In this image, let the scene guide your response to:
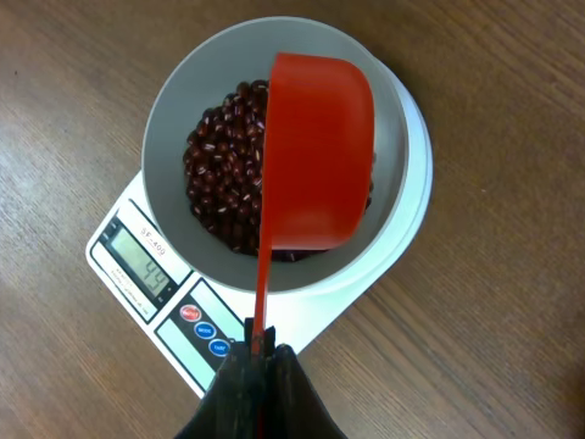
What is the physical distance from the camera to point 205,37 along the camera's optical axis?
0.27m

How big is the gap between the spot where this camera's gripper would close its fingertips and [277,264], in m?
0.11

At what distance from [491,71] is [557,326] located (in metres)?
0.15

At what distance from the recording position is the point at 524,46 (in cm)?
22.8

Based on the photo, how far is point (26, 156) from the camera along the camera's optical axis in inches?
11.87

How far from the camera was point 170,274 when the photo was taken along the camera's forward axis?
25.1 centimetres

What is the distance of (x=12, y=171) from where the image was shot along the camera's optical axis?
304 millimetres

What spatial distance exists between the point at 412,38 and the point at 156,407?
297mm

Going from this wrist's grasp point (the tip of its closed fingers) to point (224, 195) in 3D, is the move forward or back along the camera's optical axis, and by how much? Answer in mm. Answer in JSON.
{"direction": "forward", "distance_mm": 108}

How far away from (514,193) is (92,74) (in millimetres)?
298

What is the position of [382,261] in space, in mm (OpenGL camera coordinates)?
(48, -23, -219)

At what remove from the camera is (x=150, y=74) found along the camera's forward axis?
0.912 feet

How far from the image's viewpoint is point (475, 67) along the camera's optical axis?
0.766 feet

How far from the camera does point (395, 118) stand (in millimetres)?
165

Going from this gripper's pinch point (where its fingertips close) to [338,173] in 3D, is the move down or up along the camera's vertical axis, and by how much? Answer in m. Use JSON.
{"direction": "up", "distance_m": 0.047}

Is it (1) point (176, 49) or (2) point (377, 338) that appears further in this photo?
(1) point (176, 49)

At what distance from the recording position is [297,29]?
171 mm

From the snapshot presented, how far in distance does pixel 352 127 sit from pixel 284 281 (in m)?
0.09

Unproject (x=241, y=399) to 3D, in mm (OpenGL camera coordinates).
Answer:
(-9, -30, -66)

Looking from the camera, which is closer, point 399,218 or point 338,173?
point 338,173

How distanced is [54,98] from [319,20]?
21.0 centimetres

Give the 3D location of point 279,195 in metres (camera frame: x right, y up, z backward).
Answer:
(-0.004, 0.006, -0.104)

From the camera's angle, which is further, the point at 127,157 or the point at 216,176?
the point at 127,157

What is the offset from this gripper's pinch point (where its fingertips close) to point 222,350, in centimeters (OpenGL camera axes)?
(-3.8, -4.7, -14.9)

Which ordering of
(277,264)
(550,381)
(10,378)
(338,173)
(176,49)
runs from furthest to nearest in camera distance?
1. (10,378)
2. (176,49)
3. (550,381)
4. (277,264)
5. (338,173)

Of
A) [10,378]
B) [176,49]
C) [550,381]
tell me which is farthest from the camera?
[10,378]

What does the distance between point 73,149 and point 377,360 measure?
26.3cm
